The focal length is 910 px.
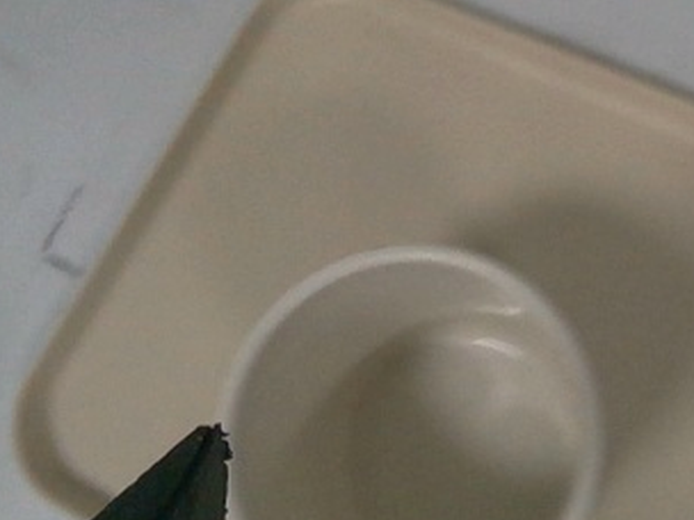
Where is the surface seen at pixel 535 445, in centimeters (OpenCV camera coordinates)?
(6.1, 6.0, 28.9)

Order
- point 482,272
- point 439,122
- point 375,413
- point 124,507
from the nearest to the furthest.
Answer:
point 124,507 < point 482,272 < point 375,413 < point 439,122

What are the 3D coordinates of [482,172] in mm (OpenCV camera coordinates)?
(50, -32, 331)

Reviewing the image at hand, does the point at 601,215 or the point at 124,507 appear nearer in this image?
the point at 124,507

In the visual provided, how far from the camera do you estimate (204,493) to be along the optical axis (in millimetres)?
98

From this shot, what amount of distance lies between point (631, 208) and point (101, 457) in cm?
20.4

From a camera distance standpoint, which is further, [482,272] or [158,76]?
[158,76]

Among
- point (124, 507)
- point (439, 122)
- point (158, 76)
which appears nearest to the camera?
point (124, 507)

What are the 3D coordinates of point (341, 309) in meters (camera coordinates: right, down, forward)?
(-0.001, 0.013, 0.253)

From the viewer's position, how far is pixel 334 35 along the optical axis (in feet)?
1.194

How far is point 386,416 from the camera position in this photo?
1.009ft

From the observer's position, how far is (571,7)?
342 millimetres

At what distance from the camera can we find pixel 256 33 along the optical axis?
0.368m

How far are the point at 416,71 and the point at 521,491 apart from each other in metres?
0.162

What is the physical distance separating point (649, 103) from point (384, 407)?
144 millimetres

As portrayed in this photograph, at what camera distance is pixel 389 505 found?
0.977 feet

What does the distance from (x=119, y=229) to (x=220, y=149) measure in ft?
0.157

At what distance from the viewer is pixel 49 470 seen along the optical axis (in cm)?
33.6

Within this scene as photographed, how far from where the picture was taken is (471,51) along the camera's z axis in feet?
1.135

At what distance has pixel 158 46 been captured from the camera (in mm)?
383

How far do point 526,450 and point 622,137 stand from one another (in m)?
0.118

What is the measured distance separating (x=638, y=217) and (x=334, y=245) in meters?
0.110

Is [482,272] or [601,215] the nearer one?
[482,272]
